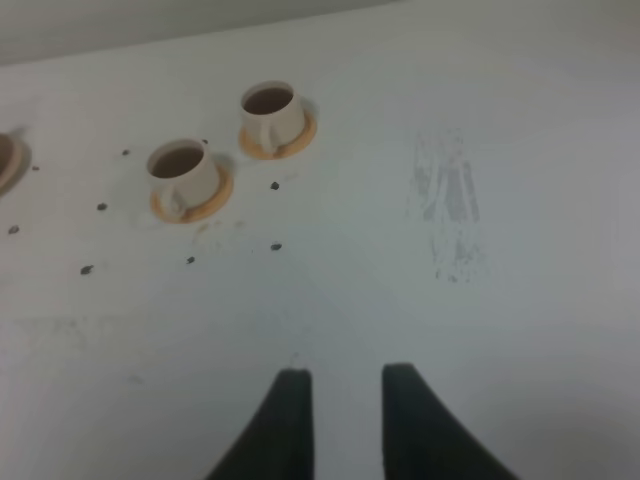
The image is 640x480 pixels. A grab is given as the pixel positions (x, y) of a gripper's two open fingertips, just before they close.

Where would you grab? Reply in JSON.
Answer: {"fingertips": [[145, 202], [228, 165]]}

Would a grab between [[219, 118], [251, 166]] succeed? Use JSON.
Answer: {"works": false, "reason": "slips"}

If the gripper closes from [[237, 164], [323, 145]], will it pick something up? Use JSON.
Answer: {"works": false, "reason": "slips"}

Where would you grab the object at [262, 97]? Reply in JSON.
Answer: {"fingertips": [[235, 135], [315, 111]]}

